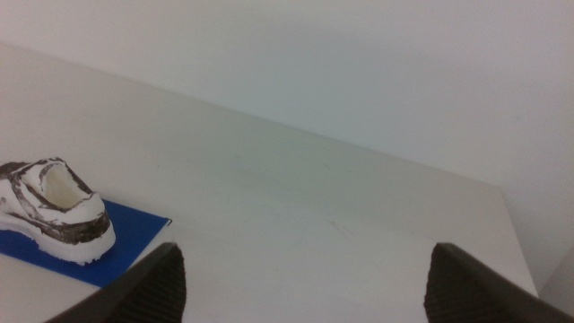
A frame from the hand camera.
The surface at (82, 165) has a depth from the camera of 19.1 inches.
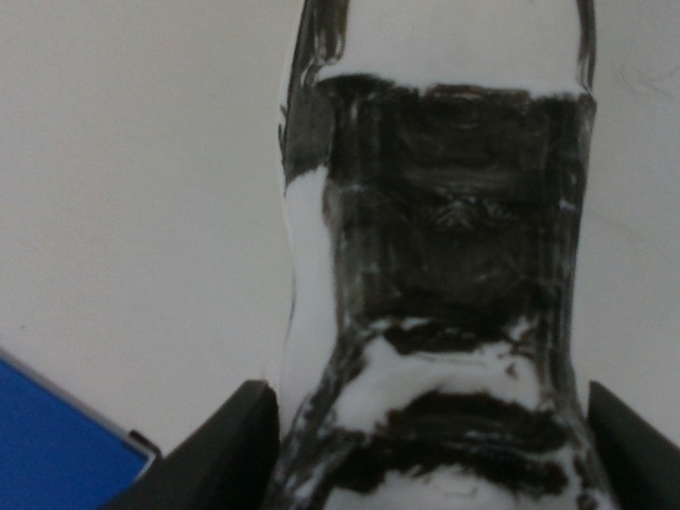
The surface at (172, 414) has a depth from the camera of 5.5 inches.
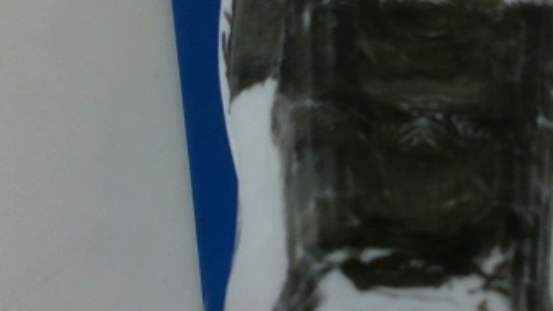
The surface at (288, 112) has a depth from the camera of 3.3 inches.
